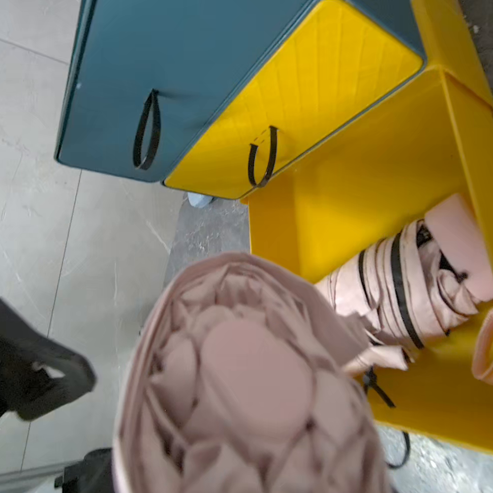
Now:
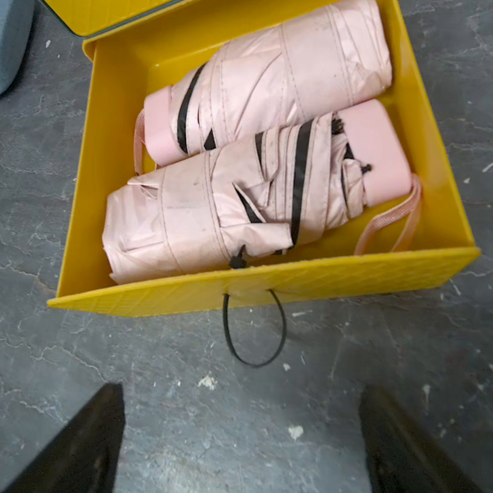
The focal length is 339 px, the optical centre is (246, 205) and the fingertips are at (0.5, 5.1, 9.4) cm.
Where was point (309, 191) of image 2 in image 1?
[413, 309]
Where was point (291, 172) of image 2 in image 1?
[393, 293]
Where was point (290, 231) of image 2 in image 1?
[403, 350]
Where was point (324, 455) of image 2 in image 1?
out of view
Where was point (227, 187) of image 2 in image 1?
[347, 317]
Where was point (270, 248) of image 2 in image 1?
[390, 364]
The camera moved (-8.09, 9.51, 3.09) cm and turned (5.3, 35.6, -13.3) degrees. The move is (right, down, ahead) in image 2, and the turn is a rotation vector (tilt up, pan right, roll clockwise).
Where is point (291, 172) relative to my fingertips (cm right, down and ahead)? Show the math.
Same point in image 1: (393, 293)
Lens distortion: small
Corrected for the turn = (393, 293) rotated by (-5.3, -35.6, 13.3) degrees = (148, 330)
Shift in y = 330 − 172 = 158 px
Pixels from centre = 330 − 205 = 125 px
Depth = (focal length × move down − pixels from centre × move ahead) ÷ shift = (339 × 9.51 − 125 × 3.09) ÷ 158 = (3223.89 − 386.25) ÷ 158 = 2837.64 ÷ 158 = 18.0 cm
Right of the camera ≈ 2.3 cm
Down from the camera ≈ -1.6 cm
From the fingertips = (right, down, depth) − fingertips = (2.3, -1.6, 18.0) − (0.5, 5.1, 9.4) = (1.8, -6.7, 8.6) cm
Between the fingers? no
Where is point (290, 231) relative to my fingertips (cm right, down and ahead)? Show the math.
Same point in image 1: (403, 350)
Lens distortion: small
Corrected for the turn = (403, 350) rotated by (-5.3, -35.6, 13.3) degrees = (144, 388)
Shift in y = 388 − 231 = 157 px
Pixels from centre = 388 − 205 = 183 px
Depth = (focal length × move down − pixels from centre × move ahead) ÷ shift = (339 × 9.51 − 183 × 3.09) ÷ 157 = (3223.89 − 565.47) ÷ 157 = 2658.42 ÷ 157 = 16.9 cm
Right of the camera = (x − centre x) × depth ÷ focal length = (290 − 246) × 16.9 ÷ 339 = 2.2 cm
Down from the camera = (y − centre y) × depth ÷ focal length = (231 − 205) × 16.9 ÷ 339 = 1.3 cm
From the fingertips = (right, down, depth) − fingertips = (2.2, 1.3, 16.9) − (0.5, 5.1, 9.4) = (1.7, -3.8, 7.5) cm
Between the fingers? no
